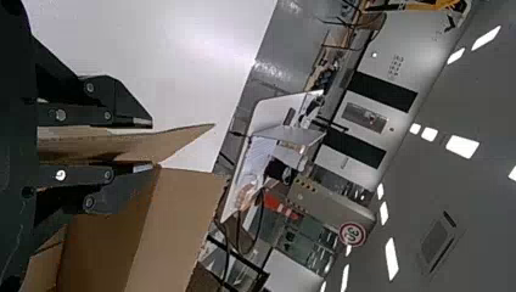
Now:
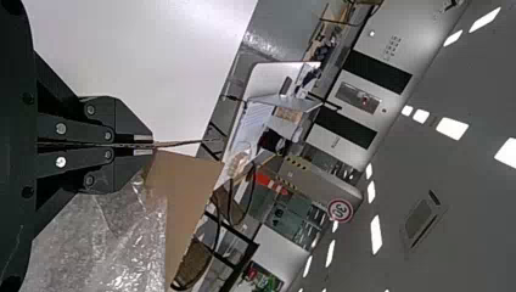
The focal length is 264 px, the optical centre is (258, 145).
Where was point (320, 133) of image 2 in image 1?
[328, 154]
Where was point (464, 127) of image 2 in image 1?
[475, 145]
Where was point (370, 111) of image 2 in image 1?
[378, 130]
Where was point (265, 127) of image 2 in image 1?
[271, 156]
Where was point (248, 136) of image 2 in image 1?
[254, 168]
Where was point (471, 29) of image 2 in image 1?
[473, 48]
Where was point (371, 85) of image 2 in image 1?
[377, 105]
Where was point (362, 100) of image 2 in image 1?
[368, 119]
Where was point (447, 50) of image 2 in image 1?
[450, 68]
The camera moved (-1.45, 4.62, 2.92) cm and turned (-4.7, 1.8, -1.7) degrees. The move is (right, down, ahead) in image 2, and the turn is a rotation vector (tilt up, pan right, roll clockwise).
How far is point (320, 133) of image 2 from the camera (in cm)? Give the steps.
Same point in image 1: (328, 154)
Lens distortion: small
Without the rotation = (328, 154) rotated by (4.7, -1.8, 1.7) degrees = (319, 134)
Shift in x = 319 − 320 = -1 px, too small to triangulate
Depth ≈ 1076.7 cm
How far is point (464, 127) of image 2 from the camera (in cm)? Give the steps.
Same point in image 1: (475, 145)
Lens distortion: small
Without the rotation = (475, 145) rotated by (4.7, -1.8, 1.7) degrees = (462, 130)
Shift in y = 130 − 127 = 3 px, too small to triangulate
Depth ≈ 406.0 cm
